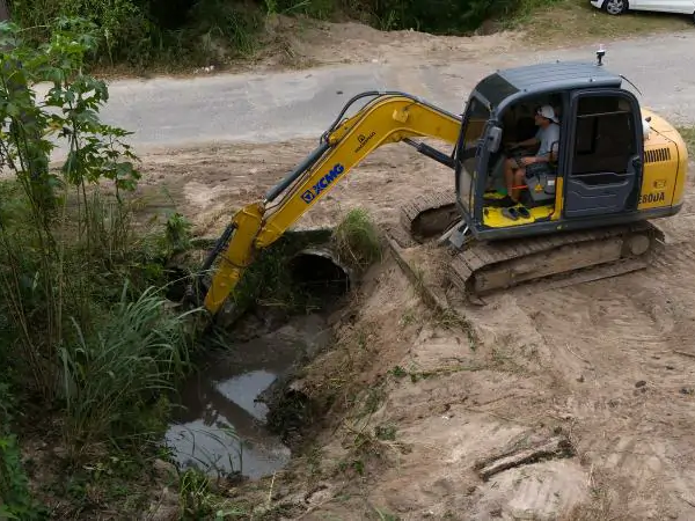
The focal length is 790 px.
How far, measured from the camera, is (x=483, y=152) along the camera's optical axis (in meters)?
6.74

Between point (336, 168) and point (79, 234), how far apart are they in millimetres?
2562

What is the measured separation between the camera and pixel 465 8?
17.3 m

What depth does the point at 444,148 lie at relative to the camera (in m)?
10.9

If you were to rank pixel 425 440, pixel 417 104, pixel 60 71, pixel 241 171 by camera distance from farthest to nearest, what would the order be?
pixel 241 171, pixel 417 104, pixel 425 440, pixel 60 71

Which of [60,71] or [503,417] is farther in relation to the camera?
[503,417]

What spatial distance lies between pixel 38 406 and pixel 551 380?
157 inches

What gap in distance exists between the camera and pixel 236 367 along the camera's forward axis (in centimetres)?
811

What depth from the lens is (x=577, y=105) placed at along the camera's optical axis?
21.9ft

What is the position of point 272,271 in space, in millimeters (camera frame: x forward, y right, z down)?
(8712, -824, 121)

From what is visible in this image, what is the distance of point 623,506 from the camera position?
5241 mm

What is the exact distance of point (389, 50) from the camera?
14.5 m

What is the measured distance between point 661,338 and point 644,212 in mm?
1193

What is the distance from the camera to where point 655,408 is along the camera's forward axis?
6.04 m

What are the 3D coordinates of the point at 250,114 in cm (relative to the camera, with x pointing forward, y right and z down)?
(1222, -150, -226)

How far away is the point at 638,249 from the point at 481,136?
2.07 m

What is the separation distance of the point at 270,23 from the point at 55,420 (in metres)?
10.3

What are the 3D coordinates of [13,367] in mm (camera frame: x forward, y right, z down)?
(5902, -2519, 808)

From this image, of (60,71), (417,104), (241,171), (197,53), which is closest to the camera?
(60,71)

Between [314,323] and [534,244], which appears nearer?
[534,244]

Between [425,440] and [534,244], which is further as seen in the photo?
[534,244]

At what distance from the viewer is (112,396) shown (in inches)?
237

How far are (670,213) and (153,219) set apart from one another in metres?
5.37
